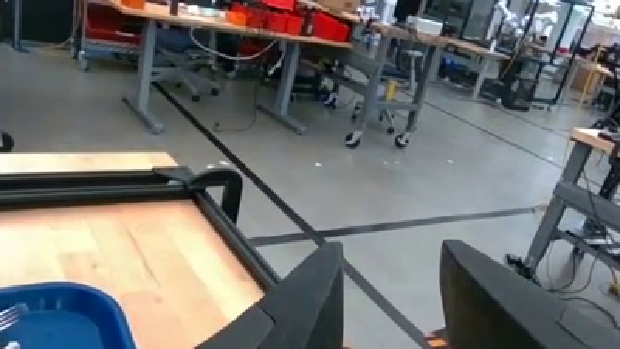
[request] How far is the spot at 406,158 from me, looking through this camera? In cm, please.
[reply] about 375.8 centimeters
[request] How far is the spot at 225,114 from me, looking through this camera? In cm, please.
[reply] about 374.6 centimeters
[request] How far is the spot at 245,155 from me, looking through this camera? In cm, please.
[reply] about 310.2 centimeters
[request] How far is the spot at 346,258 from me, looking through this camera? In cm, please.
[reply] about 227.9 centimeters
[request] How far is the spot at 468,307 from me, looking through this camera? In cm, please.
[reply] about 8.4 centimeters
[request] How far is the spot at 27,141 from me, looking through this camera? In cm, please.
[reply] about 259.6 centimeters
